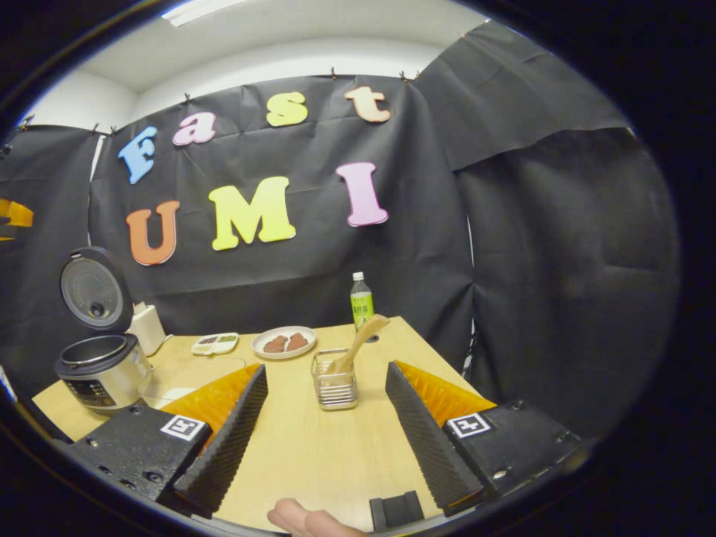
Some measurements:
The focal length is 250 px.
The estimated depth of the spot at (339, 167) from the camera is 898 mm.
The camera sees the desk located at (306, 447) at a depth of 256 mm.
In terms of distance to the camera, between the spot at (287, 289) and the spot at (474, 335) the larger belongs to the spot at (474, 335).
The spot at (280, 304) appears at a camera distance of 890 mm.
From the lens, the spot at (462, 165) is about 878 mm away.
The depth of the spot at (297, 401) is 385 mm.
